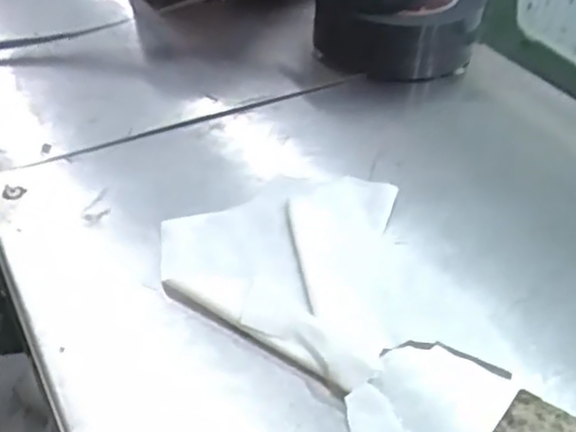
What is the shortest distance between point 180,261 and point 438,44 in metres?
0.27

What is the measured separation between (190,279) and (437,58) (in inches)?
10.88

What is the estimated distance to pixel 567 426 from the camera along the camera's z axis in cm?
27.8

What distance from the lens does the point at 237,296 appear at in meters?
0.35

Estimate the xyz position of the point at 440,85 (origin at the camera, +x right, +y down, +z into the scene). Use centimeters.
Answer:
(11.4, -9.8, 53.4)

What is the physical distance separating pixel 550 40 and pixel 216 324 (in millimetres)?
455

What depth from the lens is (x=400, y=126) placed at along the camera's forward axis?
0.49 m

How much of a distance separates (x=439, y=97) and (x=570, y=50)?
0.550 feet

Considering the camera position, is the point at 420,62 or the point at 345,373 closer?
the point at 345,373

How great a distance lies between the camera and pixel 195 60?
54.4 cm

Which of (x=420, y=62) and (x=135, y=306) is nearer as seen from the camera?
(x=135, y=306)

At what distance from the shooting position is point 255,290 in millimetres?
352

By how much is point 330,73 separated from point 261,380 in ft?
0.96

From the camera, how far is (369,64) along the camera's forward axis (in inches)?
20.70

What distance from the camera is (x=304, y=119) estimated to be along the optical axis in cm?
49.1

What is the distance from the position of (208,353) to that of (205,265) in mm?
54

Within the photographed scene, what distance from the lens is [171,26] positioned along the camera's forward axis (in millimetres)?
559

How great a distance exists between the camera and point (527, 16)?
2.228 feet

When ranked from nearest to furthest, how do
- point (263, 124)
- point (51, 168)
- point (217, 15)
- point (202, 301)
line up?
point (202, 301), point (51, 168), point (263, 124), point (217, 15)

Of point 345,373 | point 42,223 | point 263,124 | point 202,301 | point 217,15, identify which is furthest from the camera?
point 217,15

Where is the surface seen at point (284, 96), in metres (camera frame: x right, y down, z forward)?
(-0.003, -0.087, 0.506)

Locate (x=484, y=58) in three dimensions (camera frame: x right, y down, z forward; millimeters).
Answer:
(147, -118, 536)

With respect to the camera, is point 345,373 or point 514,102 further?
point 514,102
